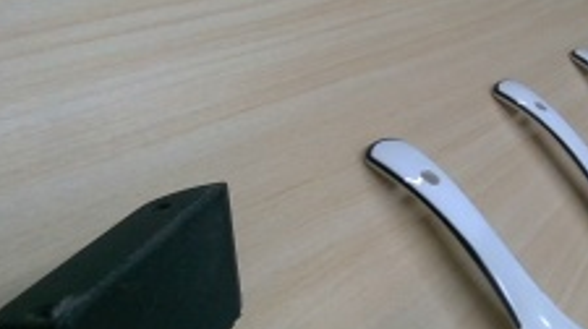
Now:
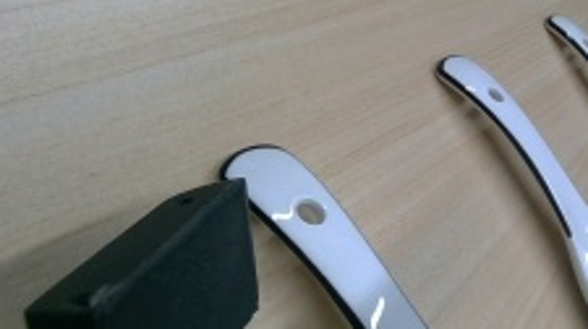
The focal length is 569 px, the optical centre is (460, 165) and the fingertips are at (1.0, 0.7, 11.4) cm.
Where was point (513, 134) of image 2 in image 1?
[558, 134]
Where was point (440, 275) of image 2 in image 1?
[515, 233]
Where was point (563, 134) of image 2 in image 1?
out of view
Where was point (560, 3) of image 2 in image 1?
[580, 40]
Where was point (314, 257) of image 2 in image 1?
[440, 207]
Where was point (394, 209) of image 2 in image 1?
[477, 186]
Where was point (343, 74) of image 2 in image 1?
[430, 94]
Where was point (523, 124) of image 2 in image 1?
[565, 127]
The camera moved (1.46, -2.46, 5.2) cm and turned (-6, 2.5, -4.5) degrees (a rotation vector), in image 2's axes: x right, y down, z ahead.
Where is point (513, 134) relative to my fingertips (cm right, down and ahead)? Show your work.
In image 1: (558, 134)
Lens distortion: small
Without the rotation = (558, 134) rotated by (6, -2.5, 4.5) degrees = (538, 81)
Parallax in y = 81 - 134 = -53 px
Pixels from centre = 81 - 165 = -84 px
Depth = (focal length * move down - pixels from centre * move ahead) / parallax = (569 * (-2.46) - (-84) * 5.2) / (-53) = (-1399.74 - (-436.8)) / (-53) = -962.94 / (-53) = 18.2 cm
Right of the camera = (x - centre x) * depth / focal length = (513 - 460) * 18.2 / 569 = 1.7 cm
Down from the camera = (y - centre y) * depth / focal length = (134 - 165) * 18.2 / 569 = -1.0 cm
Offset = (right, down, depth) - fingertips = (1.7, -1.0, 18.2) - (1.0, 0.7, 11.4) = (0.7, -1.7, 6.8) cm
Between the fingers? no
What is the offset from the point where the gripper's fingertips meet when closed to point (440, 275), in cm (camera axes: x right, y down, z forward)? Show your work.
In image 1: (515, 233)
Lens distortion: small
Without the rotation = (515, 233) rotated by (6, -2.5, 4.5) degrees = (487, 176)
Parallax in y = 176 - 275 = -99 px
Pixels from centre = 176 - 165 = 11 px
Depth = (focal length * move down - pixels from centre * move ahead) / parallax = (569 * (-2.46) - 11 * 5.2) / (-99) = (-1399.74 - 57.2) / (-99) = -1456.94 / (-99) = 14.7 cm
Right of the camera = (x - centre x) * depth / focal length = (440 - 460) * 14.7 / 569 = -0.5 cm
Down from the camera = (y - centre y) * depth / focal length = (275 - 165) * 14.7 / 569 = 2.8 cm
Offset = (right, down, depth) - fingertips = (-0.5, 2.8, 14.7) - (1.0, 0.7, 11.4) = (-1.5, 2.1, 3.3) cm
Between the fingers? no
